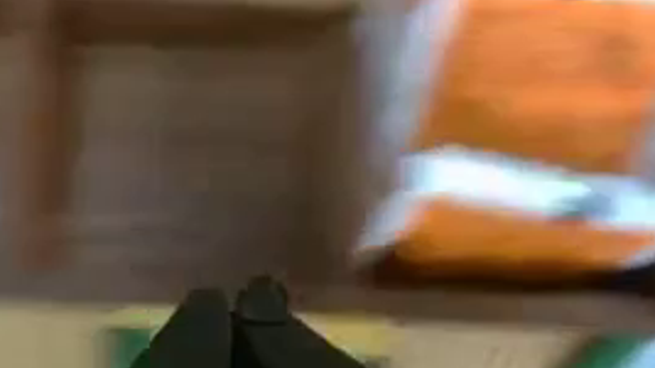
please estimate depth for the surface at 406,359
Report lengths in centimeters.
about 23.3 centimeters
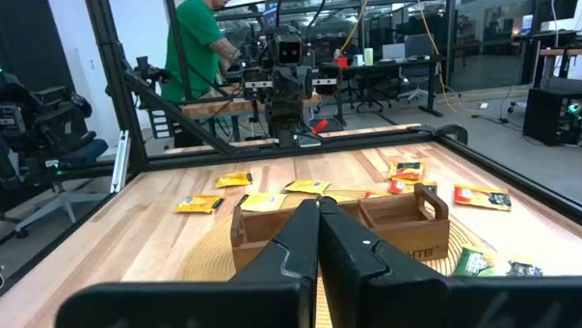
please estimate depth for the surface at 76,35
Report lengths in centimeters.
about 316.1 centimeters
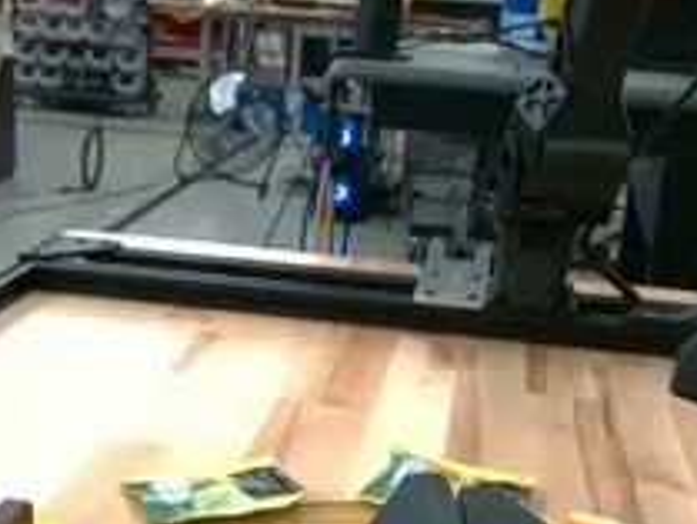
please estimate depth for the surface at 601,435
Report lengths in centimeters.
about 65.5 centimeters
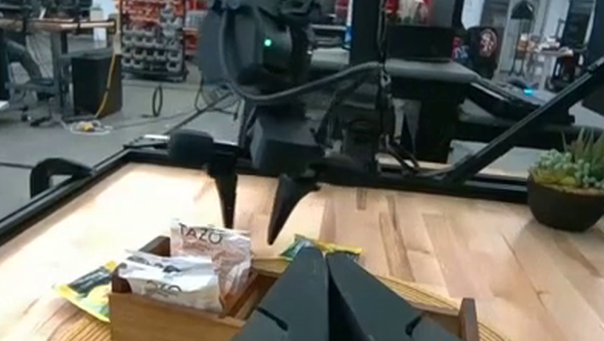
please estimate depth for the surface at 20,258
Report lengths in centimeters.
about 51.0 centimeters
